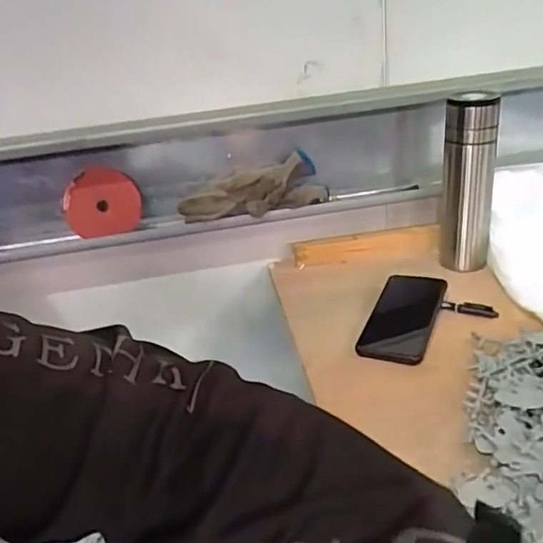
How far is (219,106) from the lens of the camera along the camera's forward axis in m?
0.758

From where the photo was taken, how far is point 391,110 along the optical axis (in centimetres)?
79.8

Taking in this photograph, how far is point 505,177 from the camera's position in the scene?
820 millimetres

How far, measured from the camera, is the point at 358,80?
1.130 m

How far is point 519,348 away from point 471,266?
0.793ft

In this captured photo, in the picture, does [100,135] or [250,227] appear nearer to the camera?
[100,135]

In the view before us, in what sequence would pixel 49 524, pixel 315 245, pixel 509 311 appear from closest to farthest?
1. pixel 49 524
2. pixel 509 311
3. pixel 315 245

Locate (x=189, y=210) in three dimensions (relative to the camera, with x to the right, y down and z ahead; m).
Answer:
(-0.110, -0.083, 0.757)

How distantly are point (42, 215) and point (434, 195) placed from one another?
0.566 m

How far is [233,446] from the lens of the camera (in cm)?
24.5

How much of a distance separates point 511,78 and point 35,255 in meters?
0.715

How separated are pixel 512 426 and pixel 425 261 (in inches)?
14.54

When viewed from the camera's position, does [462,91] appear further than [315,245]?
No

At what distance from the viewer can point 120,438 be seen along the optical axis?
235mm

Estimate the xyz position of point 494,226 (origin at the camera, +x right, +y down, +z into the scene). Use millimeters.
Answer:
(309, -62, 777)

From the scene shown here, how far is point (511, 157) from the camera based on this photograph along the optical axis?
857 mm

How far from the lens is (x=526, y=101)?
36.68 inches

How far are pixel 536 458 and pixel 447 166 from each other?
44.4 centimetres

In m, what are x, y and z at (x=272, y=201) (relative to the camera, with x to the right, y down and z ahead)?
(0.002, -0.099, 0.796)

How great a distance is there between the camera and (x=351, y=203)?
0.830 m

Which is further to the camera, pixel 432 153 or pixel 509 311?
pixel 432 153

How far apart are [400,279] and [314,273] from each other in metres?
0.148

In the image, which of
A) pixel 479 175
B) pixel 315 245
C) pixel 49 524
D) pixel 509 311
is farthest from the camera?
pixel 315 245
